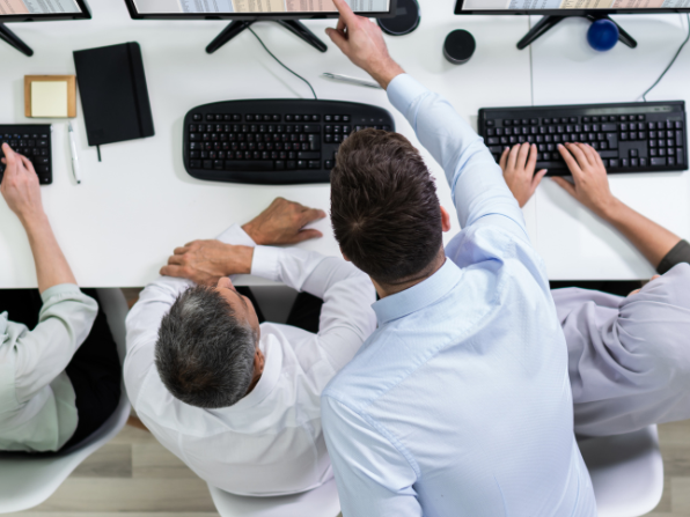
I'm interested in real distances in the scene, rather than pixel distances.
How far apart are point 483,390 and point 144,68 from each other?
3.87ft

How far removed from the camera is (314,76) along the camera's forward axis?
1.82 m

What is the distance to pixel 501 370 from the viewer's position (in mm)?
1236

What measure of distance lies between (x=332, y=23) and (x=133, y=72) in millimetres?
492

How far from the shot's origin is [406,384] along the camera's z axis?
4.01 feet

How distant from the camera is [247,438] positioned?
153cm

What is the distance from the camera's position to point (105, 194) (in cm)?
186

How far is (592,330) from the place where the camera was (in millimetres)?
1554

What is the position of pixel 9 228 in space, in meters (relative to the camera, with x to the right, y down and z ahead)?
(-0.79, -0.07, 1.89)

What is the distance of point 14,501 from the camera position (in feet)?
5.85

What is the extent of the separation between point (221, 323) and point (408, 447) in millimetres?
434

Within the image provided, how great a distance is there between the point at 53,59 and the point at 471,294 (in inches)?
49.1

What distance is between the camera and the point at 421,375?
122 centimetres

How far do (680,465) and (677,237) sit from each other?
3.22ft

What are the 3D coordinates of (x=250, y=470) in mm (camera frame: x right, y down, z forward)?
(-189, 440, 1582)

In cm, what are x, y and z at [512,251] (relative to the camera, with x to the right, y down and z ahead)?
(31, -1, 131)

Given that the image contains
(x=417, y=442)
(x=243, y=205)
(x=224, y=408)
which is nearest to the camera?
(x=417, y=442)

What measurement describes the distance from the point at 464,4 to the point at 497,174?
1.58 ft

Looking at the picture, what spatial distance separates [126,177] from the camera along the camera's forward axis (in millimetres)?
1859

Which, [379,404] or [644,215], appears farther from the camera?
[644,215]

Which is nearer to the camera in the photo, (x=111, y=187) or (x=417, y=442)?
(x=417, y=442)

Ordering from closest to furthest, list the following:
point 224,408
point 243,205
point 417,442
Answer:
1. point 417,442
2. point 224,408
3. point 243,205

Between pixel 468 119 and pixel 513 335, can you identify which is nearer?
pixel 513 335
